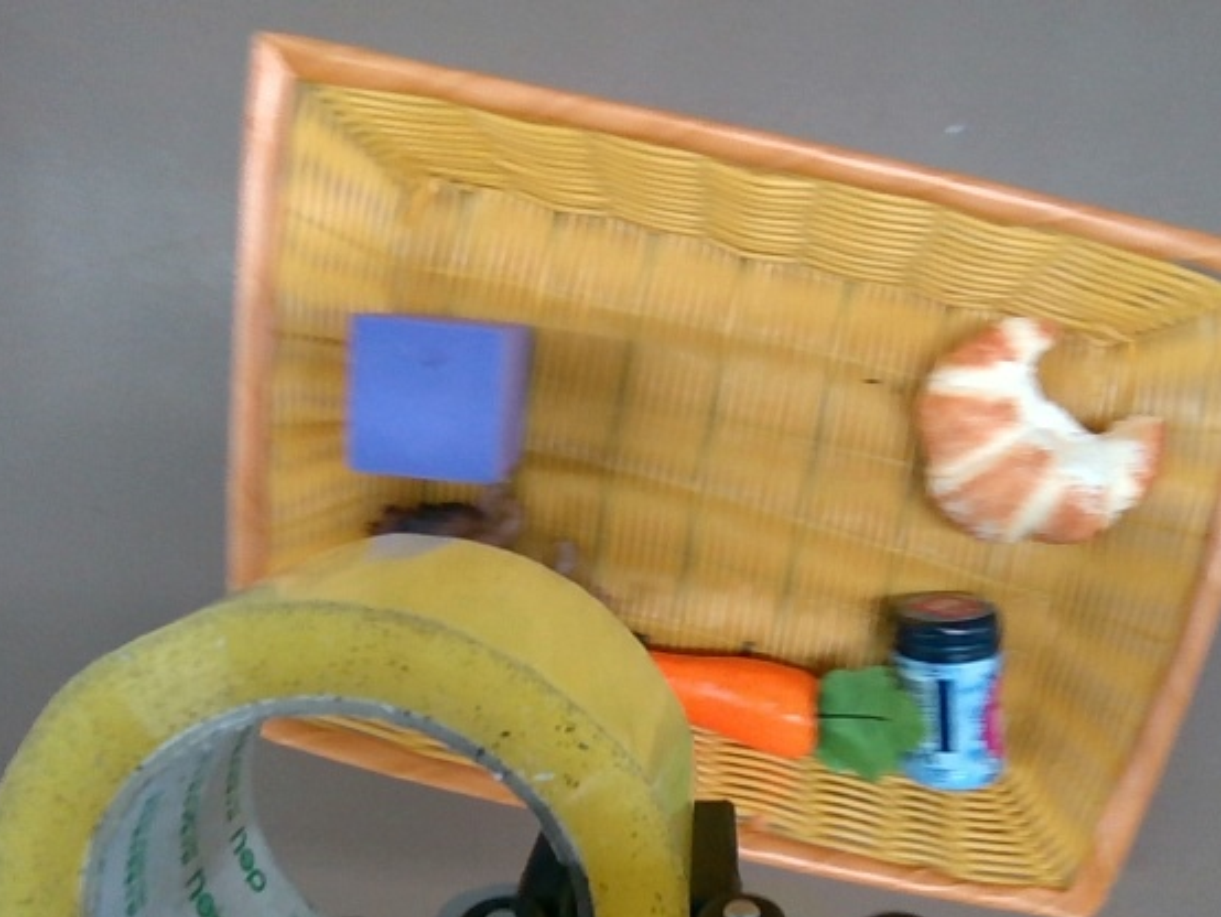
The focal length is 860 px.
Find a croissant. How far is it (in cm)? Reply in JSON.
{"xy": [1014, 472], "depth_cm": 34.1}
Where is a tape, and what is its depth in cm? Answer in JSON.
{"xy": [137, 887], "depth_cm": 14.3}
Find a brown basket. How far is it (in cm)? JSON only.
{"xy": [741, 296], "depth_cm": 37.9}
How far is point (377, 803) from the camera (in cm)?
45.0
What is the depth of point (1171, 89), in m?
0.351
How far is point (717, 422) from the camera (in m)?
0.394
